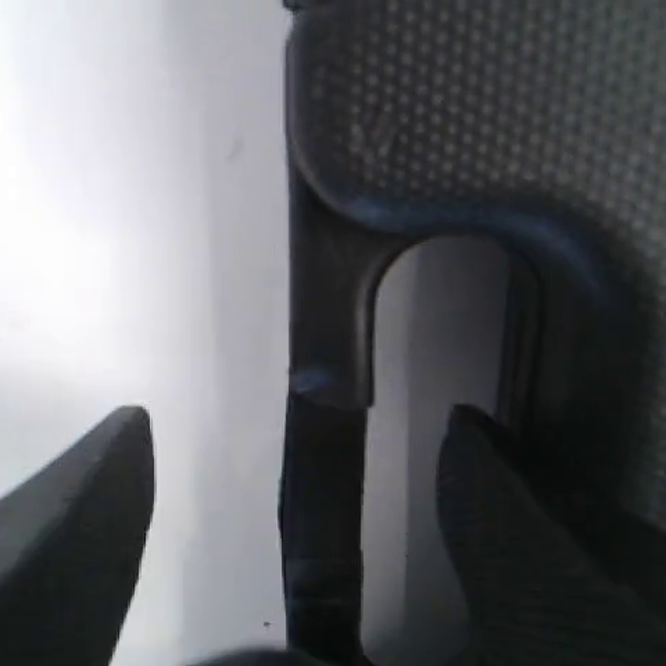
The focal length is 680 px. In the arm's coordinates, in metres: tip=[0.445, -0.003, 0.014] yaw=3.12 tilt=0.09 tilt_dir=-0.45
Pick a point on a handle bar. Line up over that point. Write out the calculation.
Handle bar: at (325, 348)
Going straight down, the gripper lands at: (304, 484)
Offset right in the picture ≈ 0.003 m
Offset up in the picture ≈ 0.026 m
Picture right, in the arm's axes = (cos(yaw), sin(yaw)) = (cos(3.12), sin(3.12)) = (-1.000, 0.022)
Picture up, in the arm's axes = (-sin(yaw), cos(yaw)) = (-0.022, -1.000)
Move = offset right · picture right + offset up · picture up = 0.003 · (-1.000, 0.022) + 0.026 · (-0.022, -1.000) = (-0.004, -0.026) m
Target = tip + move = (0.445, -0.003) + (-0.004, -0.026) = (0.441, -0.029) m
Distance to move = √((-0.004)² + (-0.026)²) = 0.026 m
Lined up before moving (within 0.02 m)? 0.026 ≥ 0.02, so no
